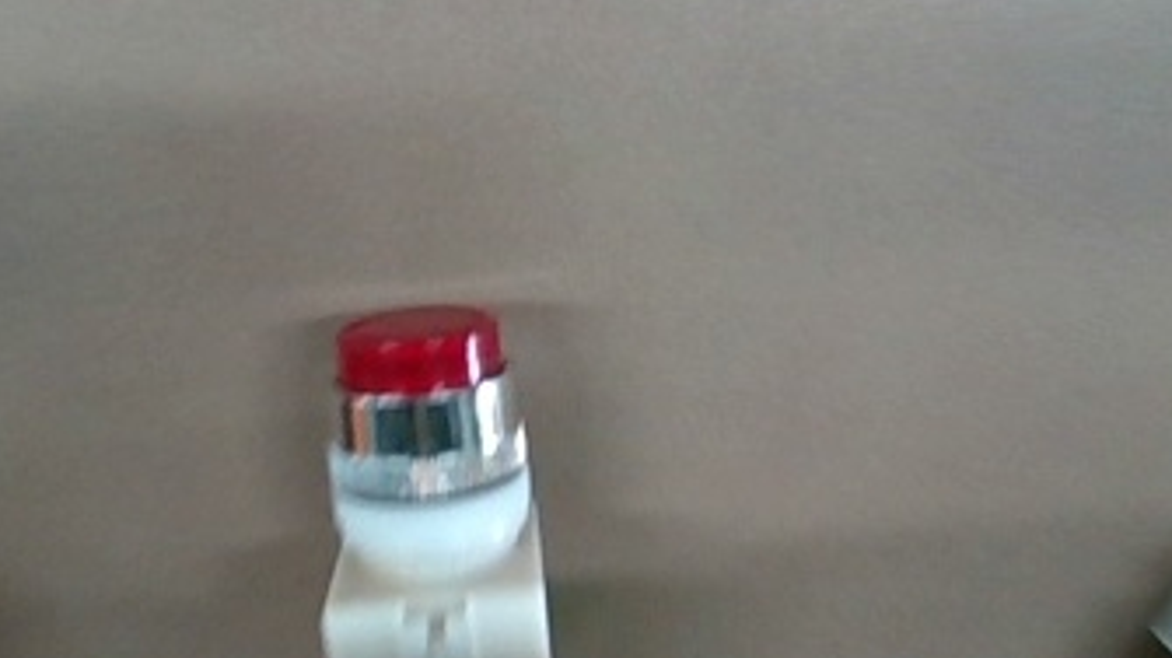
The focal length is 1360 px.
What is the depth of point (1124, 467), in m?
0.216
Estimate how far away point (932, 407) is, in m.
0.213
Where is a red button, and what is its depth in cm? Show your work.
Location: (442, 348)
Edge pixels: (339, 359), (499, 342)
Apparent size = sqrt((499 - 339)**2 + (359 - 342)**2) = 161 px
Physical size ~ 2.2 cm
Distance from the camera = focal length * physical size / apparent size = 1360 * 2.2 / 161 = 18.6 cm
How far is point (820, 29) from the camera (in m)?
0.201
